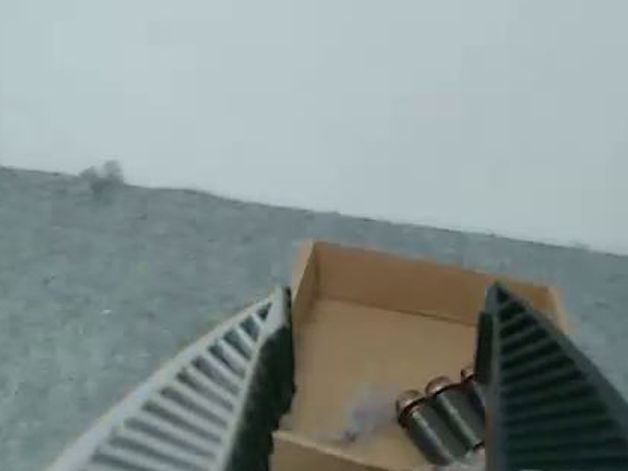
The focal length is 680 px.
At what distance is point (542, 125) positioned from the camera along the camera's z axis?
1.747ft

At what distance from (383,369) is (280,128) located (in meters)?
0.233

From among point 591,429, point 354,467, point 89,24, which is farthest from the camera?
point 89,24

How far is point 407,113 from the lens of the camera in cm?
53.8

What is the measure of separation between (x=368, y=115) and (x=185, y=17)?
0.158 metres

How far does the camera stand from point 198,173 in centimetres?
58.9

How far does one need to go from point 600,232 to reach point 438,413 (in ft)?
1.031

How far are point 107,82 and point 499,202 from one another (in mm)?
338

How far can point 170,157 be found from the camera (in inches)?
22.88

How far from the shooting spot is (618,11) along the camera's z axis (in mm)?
471

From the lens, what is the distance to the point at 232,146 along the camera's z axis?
1.871 feet

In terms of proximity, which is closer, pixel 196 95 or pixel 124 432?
pixel 124 432

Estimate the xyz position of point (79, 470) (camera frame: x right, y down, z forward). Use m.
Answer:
(-0.028, 0.028, 0.085)

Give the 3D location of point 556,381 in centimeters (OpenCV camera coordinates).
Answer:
(3.2, 1.9, 9.0)

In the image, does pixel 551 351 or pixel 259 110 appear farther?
pixel 259 110

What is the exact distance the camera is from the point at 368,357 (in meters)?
0.417

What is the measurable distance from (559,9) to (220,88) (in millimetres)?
265

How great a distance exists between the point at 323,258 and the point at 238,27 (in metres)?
0.194

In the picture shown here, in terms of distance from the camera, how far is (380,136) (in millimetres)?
552

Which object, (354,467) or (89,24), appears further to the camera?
(89,24)

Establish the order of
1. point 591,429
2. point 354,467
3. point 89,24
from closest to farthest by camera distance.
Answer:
point 591,429 < point 354,467 < point 89,24

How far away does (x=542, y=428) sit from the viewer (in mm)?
84

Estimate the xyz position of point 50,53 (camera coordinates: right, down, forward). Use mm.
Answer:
(-203, -141, 535)
